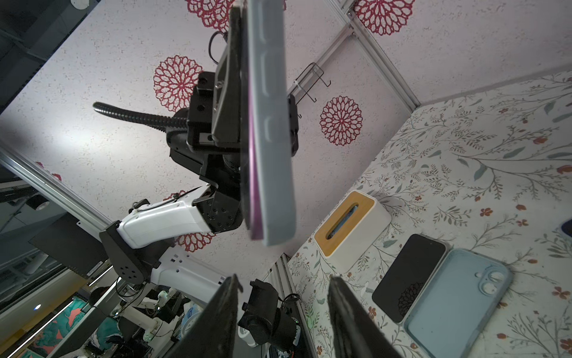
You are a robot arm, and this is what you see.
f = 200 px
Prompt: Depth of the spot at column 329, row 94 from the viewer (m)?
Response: Approx. 0.742 meters.

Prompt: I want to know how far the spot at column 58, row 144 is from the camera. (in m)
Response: Approx. 0.610 meters.

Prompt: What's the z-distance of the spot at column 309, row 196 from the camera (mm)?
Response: Approx. 777 millimeters.

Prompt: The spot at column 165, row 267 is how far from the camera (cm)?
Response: Approx. 37.9 centimeters.

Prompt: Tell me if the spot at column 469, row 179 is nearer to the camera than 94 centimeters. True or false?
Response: True.

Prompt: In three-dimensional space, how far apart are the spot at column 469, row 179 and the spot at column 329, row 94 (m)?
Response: Approx. 0.494 meters.

